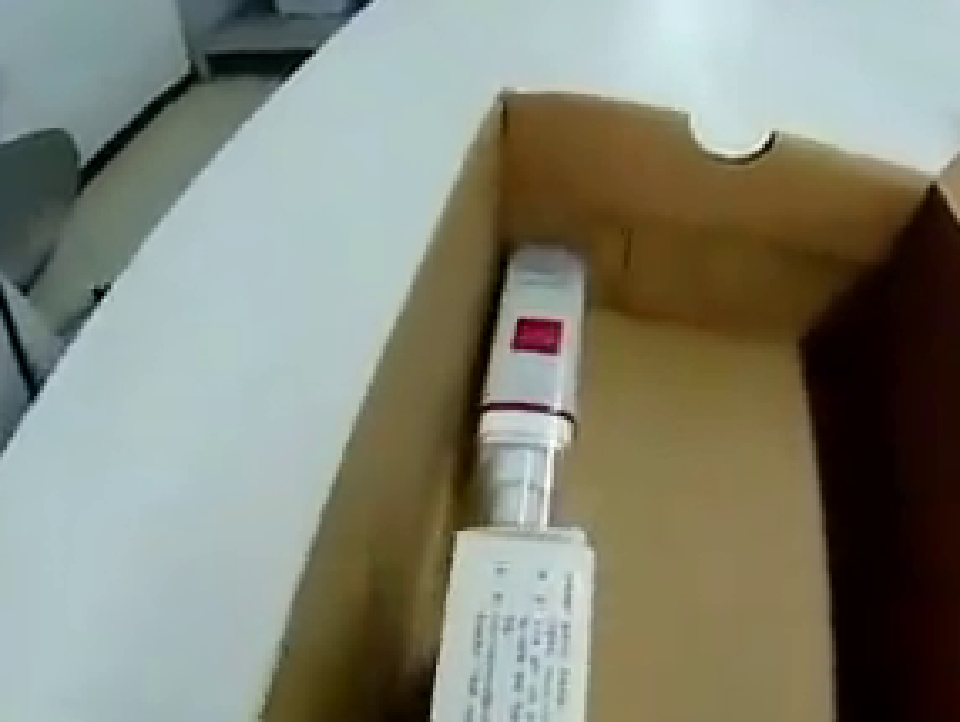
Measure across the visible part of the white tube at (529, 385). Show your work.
Real size ~ 2.6 cm
Endpoints: (487, 383), (574, 389)
Apparent size = sqrt((574 - 487)**2 + (389 - 383)**2) = 87 px
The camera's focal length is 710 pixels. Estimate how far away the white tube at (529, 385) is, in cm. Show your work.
Distance = focal length * real size / apparent size = 710 * 2.6 / 87 = 21.2 cm
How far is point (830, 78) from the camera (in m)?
0.47
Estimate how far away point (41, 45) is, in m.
1.30
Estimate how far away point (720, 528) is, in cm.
21.6
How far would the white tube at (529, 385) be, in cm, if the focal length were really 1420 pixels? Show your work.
Distance = focal length * real size / apparent size = 1420 * 2.6 / 87 = 42.4 cm
